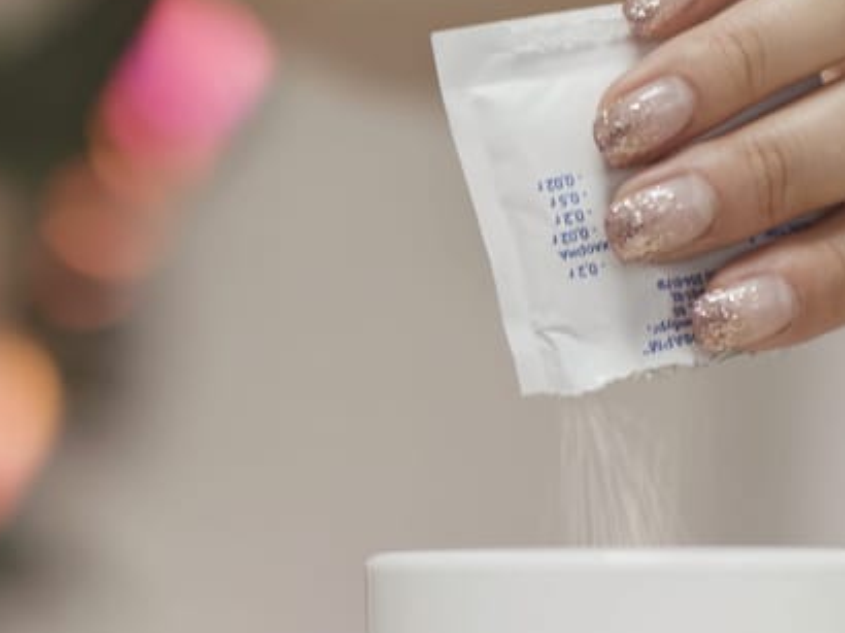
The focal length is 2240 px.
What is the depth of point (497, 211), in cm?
37.2
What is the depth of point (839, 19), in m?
0.392
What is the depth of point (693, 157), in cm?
38.6
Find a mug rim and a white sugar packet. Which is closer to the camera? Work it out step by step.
Mug rim: at (648, 559), depth ≈ 31.2 cm
White sugar packet: at (561, 201), depth ≈ 37.0 cm
Compare the depths: 31.2 < 37.0
Closer: mug rim
